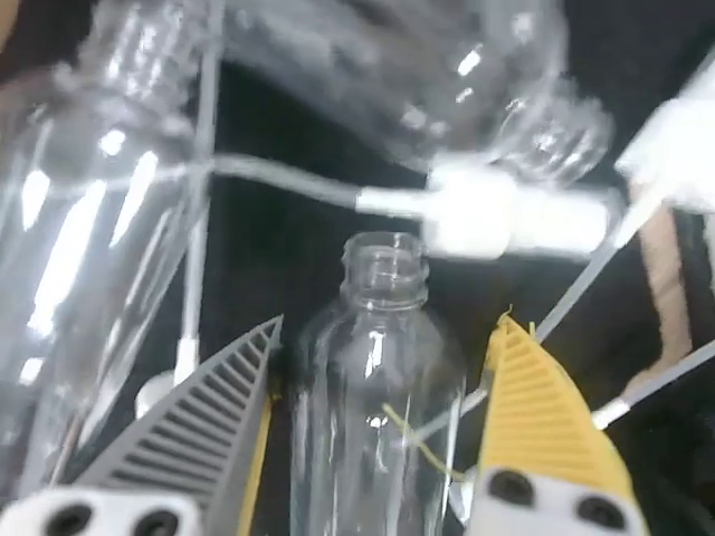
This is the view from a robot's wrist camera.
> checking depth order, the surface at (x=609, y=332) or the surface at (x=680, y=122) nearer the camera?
The surface at (x=680, y=122)
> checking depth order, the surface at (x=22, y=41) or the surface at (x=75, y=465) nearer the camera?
The surface at (x=22, y=41)
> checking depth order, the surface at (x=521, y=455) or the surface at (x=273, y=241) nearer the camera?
The surface at (x=521, y=455)
